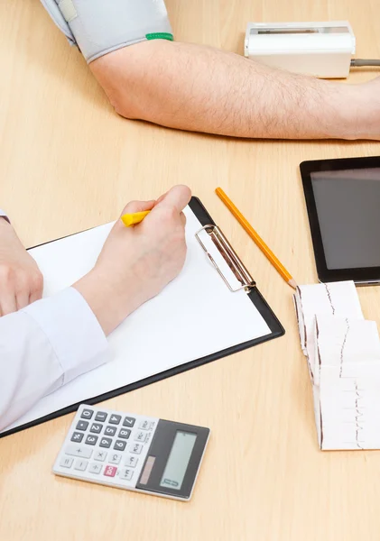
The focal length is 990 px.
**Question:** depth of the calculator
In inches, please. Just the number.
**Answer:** 36.6

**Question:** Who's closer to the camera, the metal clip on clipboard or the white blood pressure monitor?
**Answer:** metal clip on clipboard

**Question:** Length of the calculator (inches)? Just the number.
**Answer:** 5.1

